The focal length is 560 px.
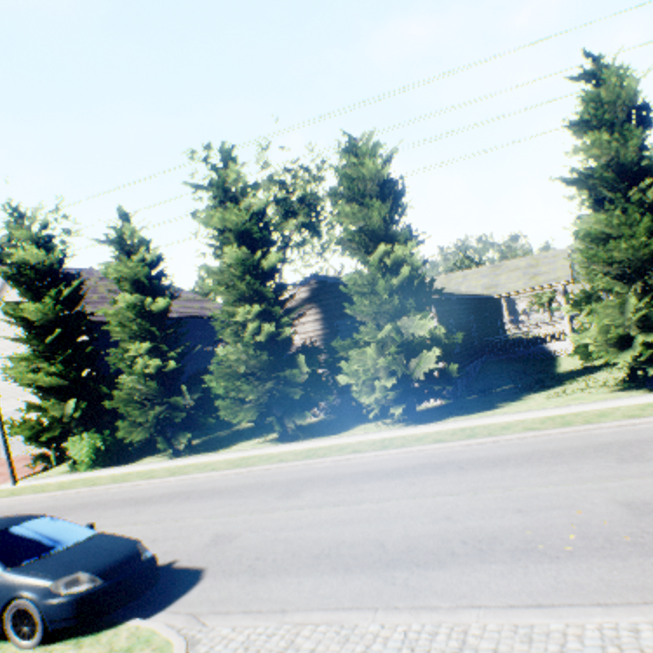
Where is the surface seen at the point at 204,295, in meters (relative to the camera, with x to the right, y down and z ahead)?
(-14.45, -3.65, 72.00)

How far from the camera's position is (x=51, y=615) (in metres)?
8.03

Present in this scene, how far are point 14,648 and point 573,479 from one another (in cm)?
938

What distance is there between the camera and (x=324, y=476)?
593 inches

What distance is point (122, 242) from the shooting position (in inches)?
1015

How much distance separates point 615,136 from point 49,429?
2558 centimetres

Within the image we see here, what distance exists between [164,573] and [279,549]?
2111mm

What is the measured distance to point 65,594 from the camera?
809cm

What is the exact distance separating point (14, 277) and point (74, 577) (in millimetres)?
22087

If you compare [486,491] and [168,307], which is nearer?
[486,491]

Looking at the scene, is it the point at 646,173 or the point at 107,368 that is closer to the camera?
the point at 646,173

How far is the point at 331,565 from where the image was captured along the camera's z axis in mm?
8689

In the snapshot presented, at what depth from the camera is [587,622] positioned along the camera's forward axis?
538 cm

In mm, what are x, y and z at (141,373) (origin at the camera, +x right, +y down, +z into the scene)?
(-7476, 2040, 24466)

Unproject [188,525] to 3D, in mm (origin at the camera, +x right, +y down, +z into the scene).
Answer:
(-3088, 4623, 13201)

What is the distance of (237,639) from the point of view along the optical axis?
6.99m

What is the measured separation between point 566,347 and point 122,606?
91.8ft

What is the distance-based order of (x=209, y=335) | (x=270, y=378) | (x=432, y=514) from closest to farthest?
(x=432, y=514) < (x=270, y=378) < (x=209, y=335)

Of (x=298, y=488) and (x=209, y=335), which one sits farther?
(x=209, y=335)

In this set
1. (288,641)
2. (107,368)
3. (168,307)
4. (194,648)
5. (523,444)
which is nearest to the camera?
(288,641)

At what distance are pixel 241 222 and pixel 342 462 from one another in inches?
415

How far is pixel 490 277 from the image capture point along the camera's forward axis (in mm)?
34725

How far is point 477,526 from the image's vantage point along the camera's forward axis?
8773 millimetres
